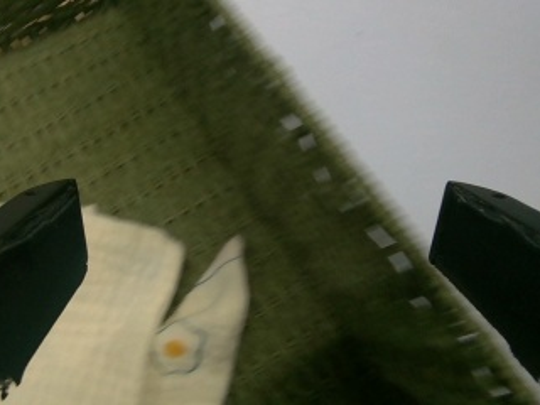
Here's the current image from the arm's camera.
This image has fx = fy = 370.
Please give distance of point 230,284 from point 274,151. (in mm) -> Approx. 72 mm.
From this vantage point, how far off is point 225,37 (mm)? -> Approx. 162 mm.
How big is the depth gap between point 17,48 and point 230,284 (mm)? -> Approx. 63 mm.
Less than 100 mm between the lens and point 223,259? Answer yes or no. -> No.
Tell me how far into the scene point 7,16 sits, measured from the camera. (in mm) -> Approx. 238 mm.
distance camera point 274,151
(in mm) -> Approx. 176 mm.
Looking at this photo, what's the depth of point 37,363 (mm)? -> Approx. 169 mm.
